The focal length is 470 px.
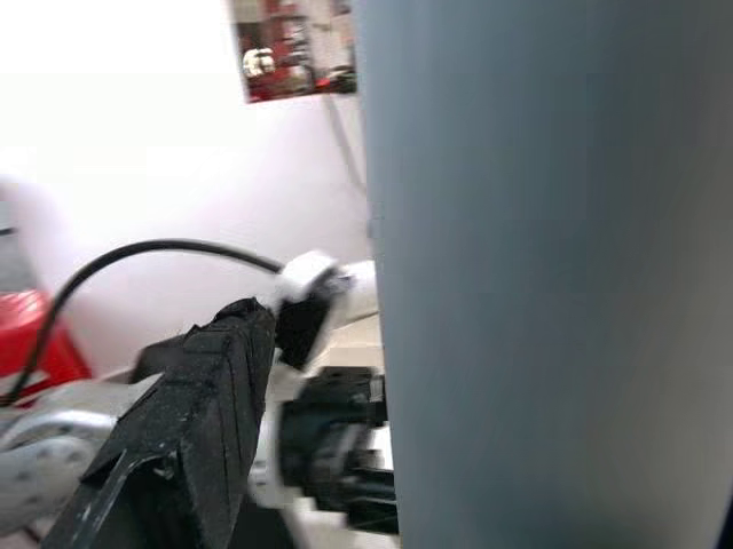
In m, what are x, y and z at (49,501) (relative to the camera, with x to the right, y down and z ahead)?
(-0.160, 0.115, 0.236)

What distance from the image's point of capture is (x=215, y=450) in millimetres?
67

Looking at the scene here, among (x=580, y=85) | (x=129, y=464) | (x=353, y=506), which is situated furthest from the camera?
(x=353, y=506)

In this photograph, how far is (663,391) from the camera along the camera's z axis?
0.05 m

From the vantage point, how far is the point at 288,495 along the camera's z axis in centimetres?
20.1

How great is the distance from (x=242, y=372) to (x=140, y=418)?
1.8 cm

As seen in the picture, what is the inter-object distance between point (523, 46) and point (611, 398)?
3.5 cm

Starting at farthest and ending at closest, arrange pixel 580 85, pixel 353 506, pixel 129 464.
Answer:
pixel 353 506 → pixel 129 464 → pixel 580 85

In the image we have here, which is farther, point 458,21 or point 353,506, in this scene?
point 353,506

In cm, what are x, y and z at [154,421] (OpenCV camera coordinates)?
(-3.0, 2.1, 6.5)

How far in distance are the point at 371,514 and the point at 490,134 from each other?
0.20 m

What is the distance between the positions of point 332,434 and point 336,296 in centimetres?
6.3

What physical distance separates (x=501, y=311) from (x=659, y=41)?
1.02 inches

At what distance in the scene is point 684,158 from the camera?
41mm

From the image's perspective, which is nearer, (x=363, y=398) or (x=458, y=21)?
(x=458, y=21)

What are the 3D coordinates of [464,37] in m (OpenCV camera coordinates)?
(0.008, -0.020, 0.039)

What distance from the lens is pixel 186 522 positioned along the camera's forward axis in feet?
0.20

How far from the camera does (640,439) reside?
5.2 centimetres

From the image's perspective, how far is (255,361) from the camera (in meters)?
0.09

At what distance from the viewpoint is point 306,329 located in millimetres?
224

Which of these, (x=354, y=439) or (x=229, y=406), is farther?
(x=354, y=439)

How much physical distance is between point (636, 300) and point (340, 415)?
0.18m

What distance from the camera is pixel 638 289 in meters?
0.04
